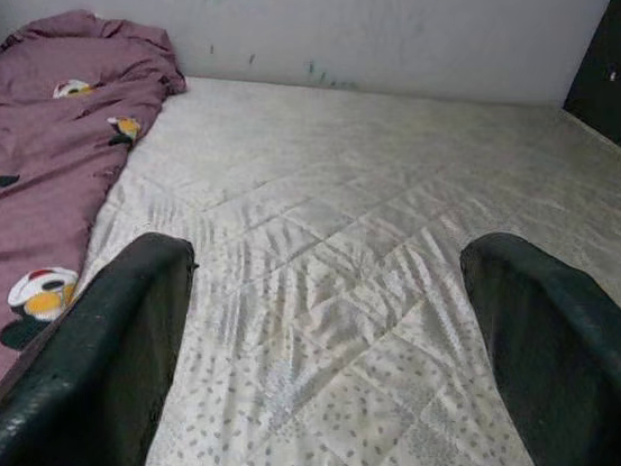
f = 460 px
1. From where this photo was taken, how far away is pixel (265, 257)? Give it in centimetres.
69
2. From where this photo was taken, how far away is pixel (475, 252)? Give it in centimetres.
10
3. From where this photo was taken, how far away is pixel (170, 344)? Give it in centimetres.
9
4. From where this photo was taken, how far away is pixel (390, 310)? Give it in centimetres.
63
5. From where this photo was taken, how far away is pixel (419, 404)? Give it in centimetres.
52
